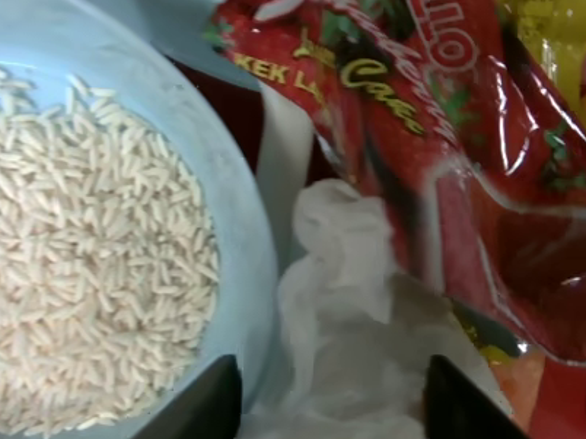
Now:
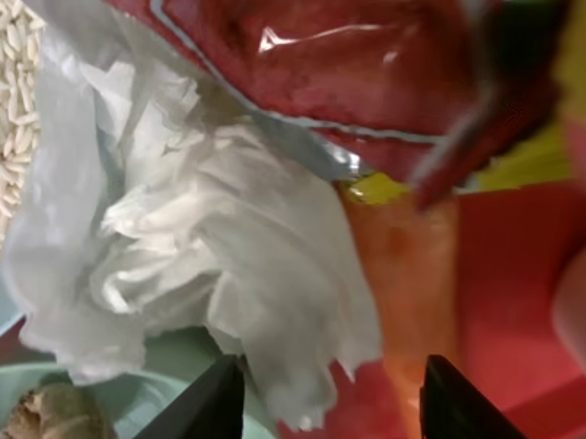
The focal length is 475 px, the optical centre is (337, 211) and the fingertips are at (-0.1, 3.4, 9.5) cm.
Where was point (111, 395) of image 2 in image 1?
out of view
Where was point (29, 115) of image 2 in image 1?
[169, 287]
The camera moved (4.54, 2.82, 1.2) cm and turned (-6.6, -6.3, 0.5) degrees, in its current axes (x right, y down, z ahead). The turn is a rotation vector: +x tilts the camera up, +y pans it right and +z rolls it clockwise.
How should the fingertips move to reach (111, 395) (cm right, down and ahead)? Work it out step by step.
In image 1: out of view, so can't triangulate
Depth ≈ 14.7 cm
Right of the camera = (x - centre x) · depth / focal length = (111 - 337) · 14.7 / 475 = -7.0 cm
Down from the camera = (y - centre y) · depth / focal length = (395 - 211) · 14.7 / 475 = 5.7 cm
Offset = (right, down, depth) - fingertips = (-7.0, 5.7, 14.7) - (-0.1, 3.4, 9.5) = (-6.9, 2.3, 5.2) cm
Between the fingers? no
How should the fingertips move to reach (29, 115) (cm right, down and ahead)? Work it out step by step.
In image 1: (169, 287)
Lens distortion: small
With the camera's turn undone = (169, 287) rotated by (6.6, 6.3, -0.5) degrees = (228, 231)
Shift in x = 228 - 29 = 199 px
Pixels from centre = 228 - 337 = -109 px
Depth = (focal length · move right - pixels from centre · move ahead) / shift = (475 · 4.54 - (-109) · 1.2) / 199 = (2156.5 - (-130.8)) / 199 = 2287.3 / 199 = 11.5 cm
Right of the camera = (x - centre x) · depth / focal length = (29 - 337) · 11.5 / 475 = -7.5 cm
Down from the camera = (y - centre y) · depth / focal length = (115 - 211) · 11.5 / 475 = -2.3 cm
Offset = (right, down, depth) - fingertips = (-7.5, -2.3, 11.5) - (-0.1, 3.4, 9.5) = (-7.4, -5.7, 2.0) cm
Between the fingers? no
